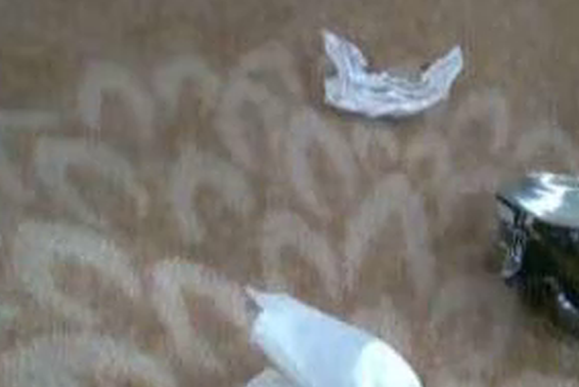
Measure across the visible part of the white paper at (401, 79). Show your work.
Real span ≈ 6.6 cm
Endpoints: (333, 71), (451, 86)
Apparent span = √((451 - 333)² + (86 - 71)²) = 119 px
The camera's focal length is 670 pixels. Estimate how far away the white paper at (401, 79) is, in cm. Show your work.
Distance from the camera = focal length × real span / apparent span = 670 × 6.6 / 119 = 37.2 cm
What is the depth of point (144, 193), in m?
0.310
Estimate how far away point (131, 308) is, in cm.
27.3
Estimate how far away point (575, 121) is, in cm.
39.2
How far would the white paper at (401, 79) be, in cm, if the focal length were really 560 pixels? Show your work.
Distance from the camera = focal length × real span / apparent span = 560 × 6.6 / 119 = 31.1 cm
